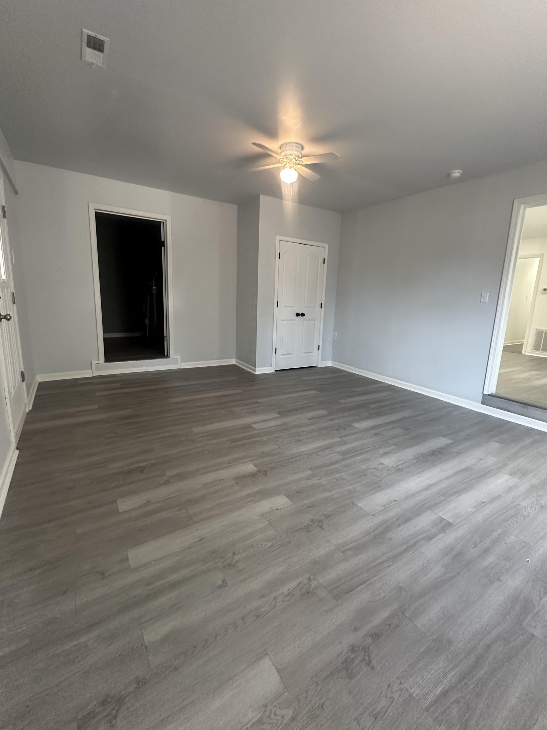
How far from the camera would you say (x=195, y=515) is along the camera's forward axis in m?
1.91

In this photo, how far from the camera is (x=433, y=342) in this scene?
4249mm

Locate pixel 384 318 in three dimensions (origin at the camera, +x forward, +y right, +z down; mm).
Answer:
(4911, 1739, -730)

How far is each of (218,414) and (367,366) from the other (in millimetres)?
2905

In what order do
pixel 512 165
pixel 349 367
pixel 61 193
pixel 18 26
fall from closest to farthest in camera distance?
pixel 18 26 → pixel 512 165 → pixel 61 193 → pixel 349 367

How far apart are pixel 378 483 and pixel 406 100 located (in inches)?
110

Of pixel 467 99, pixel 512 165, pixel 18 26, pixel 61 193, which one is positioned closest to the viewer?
pixel 18 26

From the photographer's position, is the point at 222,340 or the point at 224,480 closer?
the point at 224,480

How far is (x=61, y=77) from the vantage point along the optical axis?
2.19m

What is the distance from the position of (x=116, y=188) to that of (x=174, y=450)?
3.86m

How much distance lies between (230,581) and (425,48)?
3.06m

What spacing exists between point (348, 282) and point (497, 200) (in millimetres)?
2390

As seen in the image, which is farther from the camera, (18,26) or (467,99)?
(467,99)

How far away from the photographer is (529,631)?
131 centimetres

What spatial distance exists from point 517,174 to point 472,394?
2.47 m

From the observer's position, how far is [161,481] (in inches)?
87.5

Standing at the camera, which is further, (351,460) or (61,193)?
(61,193)

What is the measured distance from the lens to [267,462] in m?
2.49

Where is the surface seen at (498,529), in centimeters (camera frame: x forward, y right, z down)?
(187, 133, 97)

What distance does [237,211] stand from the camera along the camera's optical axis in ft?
17.3

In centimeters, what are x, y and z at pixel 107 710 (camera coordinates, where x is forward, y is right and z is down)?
(102, -51, 107)

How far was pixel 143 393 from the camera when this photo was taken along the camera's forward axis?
13.1 feet

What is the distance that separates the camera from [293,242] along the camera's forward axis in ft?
16.7
